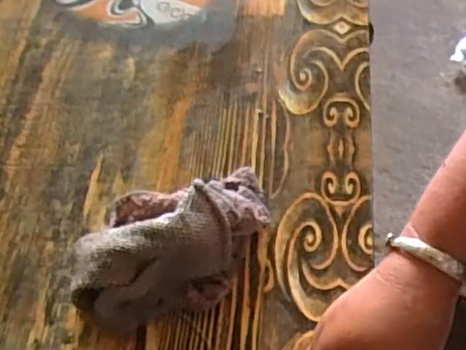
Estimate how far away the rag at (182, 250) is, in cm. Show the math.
Edge pixels: (70, 280), (269, 221)
Actual span ≈ 14.0 cm
Span in pixels = √((269 − 70)² + (280 − 221)²) = 208 px
Focal length ≈ 620 px
Distance = focal length × actual span / span in pixels = 620 × 14.0 / 208 = 41.7 cm
